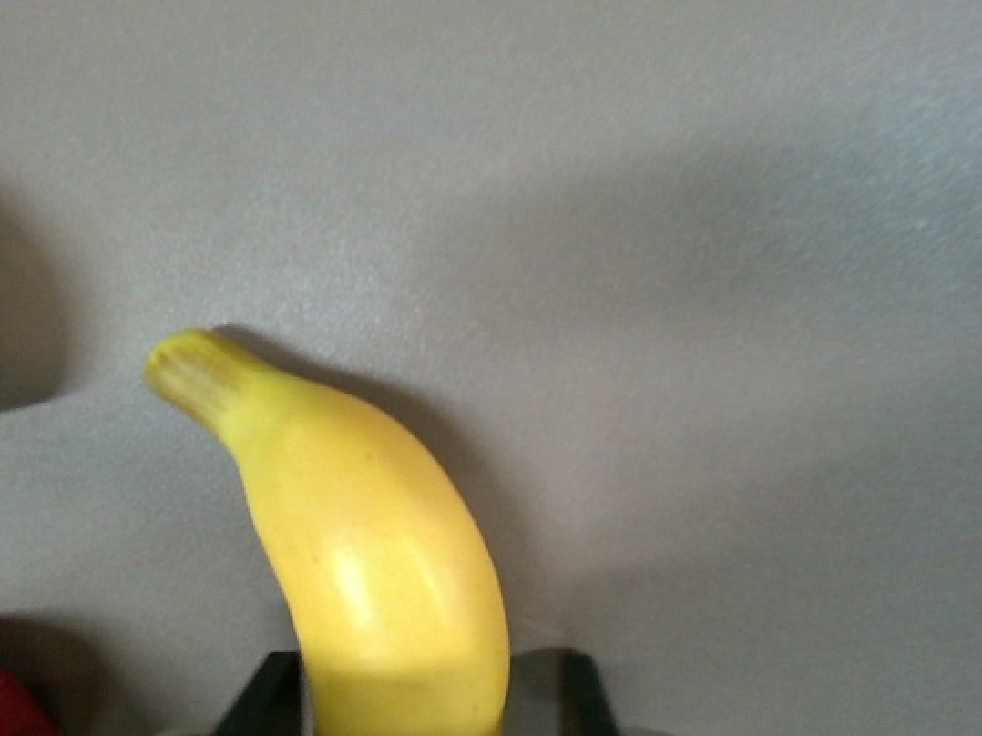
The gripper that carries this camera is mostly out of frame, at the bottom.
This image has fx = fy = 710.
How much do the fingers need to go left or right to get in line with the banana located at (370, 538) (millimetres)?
7mm to the left
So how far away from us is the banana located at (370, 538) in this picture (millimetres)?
roughly 122mm
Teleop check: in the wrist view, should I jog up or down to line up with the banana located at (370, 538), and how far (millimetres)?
50mm up
